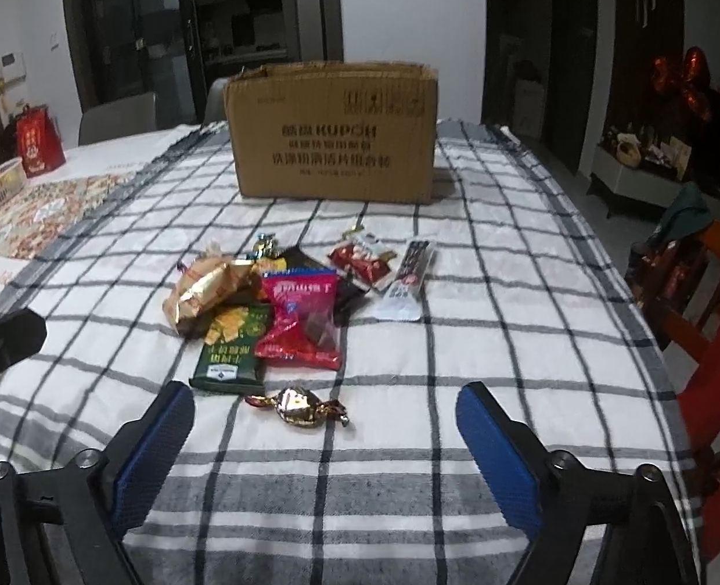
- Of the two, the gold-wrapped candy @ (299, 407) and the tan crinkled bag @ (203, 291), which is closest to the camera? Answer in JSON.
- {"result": "gold-wrapped candy"}
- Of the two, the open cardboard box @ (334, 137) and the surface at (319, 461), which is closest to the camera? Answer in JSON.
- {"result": "surface at (319, 461)"}
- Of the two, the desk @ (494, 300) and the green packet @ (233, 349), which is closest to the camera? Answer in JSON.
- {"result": "green packet"}
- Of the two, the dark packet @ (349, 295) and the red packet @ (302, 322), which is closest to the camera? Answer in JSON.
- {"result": "red packet"}
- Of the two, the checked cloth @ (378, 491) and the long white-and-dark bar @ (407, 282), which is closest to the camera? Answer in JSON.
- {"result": "checked cloth"}
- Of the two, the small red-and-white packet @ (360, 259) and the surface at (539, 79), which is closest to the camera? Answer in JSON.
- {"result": "small red-and-white packet @ (360, 259)"}
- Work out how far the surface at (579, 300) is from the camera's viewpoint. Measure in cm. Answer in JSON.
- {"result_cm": 28.5}
